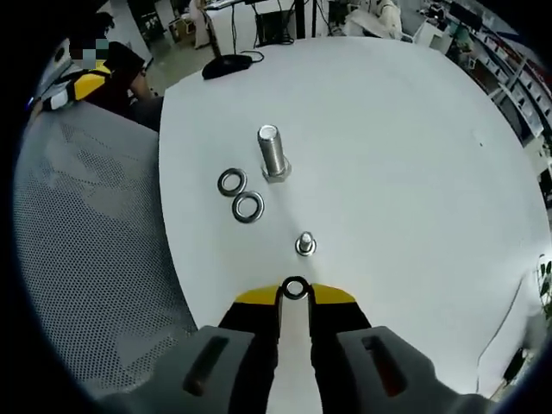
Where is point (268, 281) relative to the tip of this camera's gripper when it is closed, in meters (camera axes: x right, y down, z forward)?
(-0.032, 0.020, 0.043)

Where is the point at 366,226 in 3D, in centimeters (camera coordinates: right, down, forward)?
(8.2, 2.1, 18.2)

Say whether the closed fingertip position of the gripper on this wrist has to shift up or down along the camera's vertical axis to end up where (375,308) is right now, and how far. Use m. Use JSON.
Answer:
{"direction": "down", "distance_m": 0.051}

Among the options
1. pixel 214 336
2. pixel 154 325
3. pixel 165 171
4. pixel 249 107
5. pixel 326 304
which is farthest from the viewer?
pixel 249 107

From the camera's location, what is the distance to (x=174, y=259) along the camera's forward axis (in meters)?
0.181

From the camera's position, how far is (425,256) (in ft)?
0.540

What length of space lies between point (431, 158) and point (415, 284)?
18.3 cm

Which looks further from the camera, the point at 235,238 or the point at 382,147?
the point at 382,147

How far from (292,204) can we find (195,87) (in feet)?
1.129

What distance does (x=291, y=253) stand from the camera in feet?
0.585

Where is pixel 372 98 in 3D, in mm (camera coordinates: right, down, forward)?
(141, -183, 247)

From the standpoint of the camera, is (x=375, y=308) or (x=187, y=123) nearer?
(x=375, y=308)

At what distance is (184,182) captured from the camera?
214 millimetres

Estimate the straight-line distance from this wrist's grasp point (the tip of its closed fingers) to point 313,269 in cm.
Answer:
4.6

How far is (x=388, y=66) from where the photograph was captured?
293mm

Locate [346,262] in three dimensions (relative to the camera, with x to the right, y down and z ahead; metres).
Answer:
(0.057, 0.057, 0.172)

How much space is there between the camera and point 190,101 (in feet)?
0.907

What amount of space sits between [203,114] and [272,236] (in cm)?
23.9

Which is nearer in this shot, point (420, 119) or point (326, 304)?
point (326, 304)

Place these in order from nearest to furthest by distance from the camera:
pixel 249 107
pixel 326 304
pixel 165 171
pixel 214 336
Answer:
pixel 214 336 → pixel 326 304 → pixel 165 171 → pixel 249 107

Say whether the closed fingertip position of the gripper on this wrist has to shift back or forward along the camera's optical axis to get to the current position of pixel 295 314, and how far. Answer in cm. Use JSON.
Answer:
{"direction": "forward", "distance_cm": 3.0}

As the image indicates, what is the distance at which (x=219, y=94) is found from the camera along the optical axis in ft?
0.892

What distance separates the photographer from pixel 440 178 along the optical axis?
19.5cm

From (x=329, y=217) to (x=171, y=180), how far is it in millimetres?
217

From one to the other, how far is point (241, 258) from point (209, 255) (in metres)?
0.039

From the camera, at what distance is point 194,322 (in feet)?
0.527

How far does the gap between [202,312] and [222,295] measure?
0.037 meters
